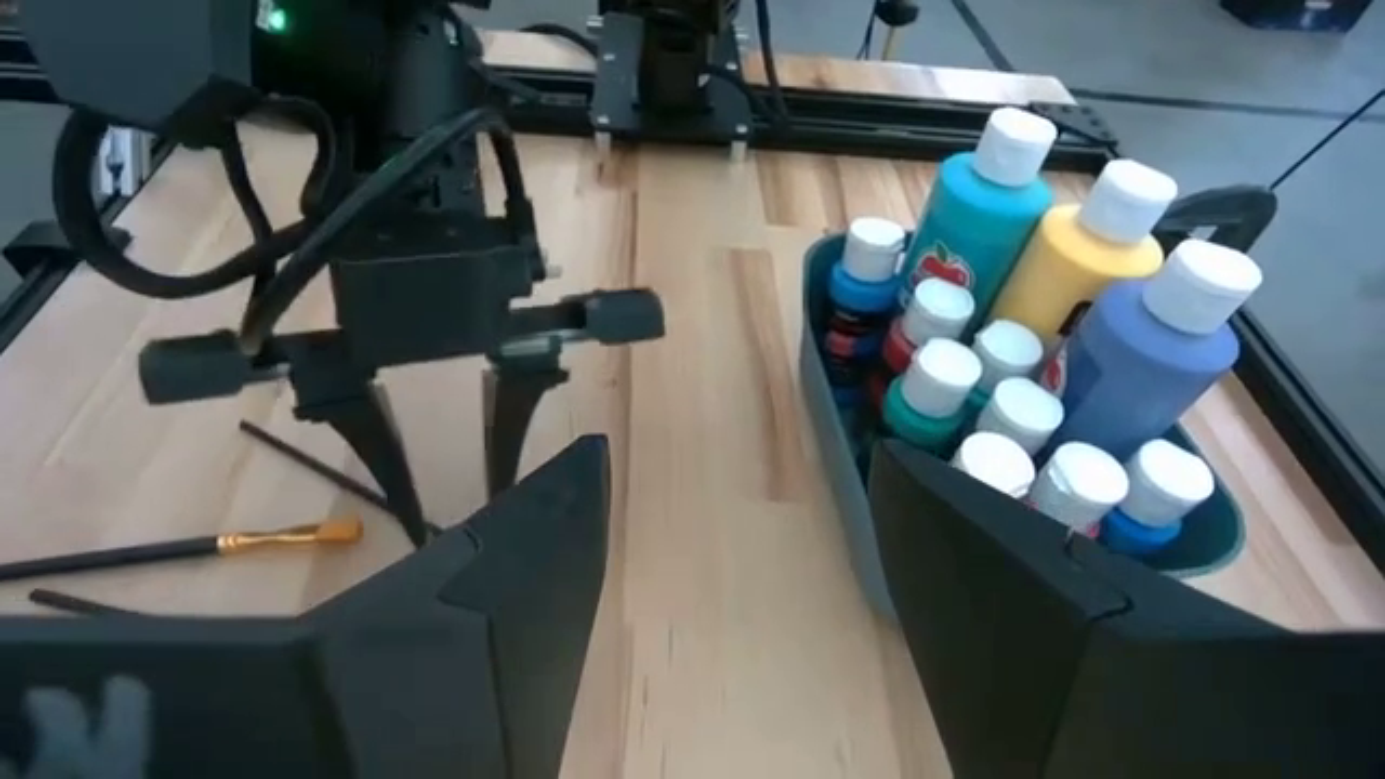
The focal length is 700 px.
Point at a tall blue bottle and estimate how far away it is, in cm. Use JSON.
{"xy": [992, 195], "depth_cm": 29.7}
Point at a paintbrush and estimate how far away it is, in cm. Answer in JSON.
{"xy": [338, 531], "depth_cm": 31.8}
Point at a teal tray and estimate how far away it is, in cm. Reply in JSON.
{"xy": [1208, 542], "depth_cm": 27.2}
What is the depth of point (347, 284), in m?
0.204
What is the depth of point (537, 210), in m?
0.490
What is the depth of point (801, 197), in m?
0.530
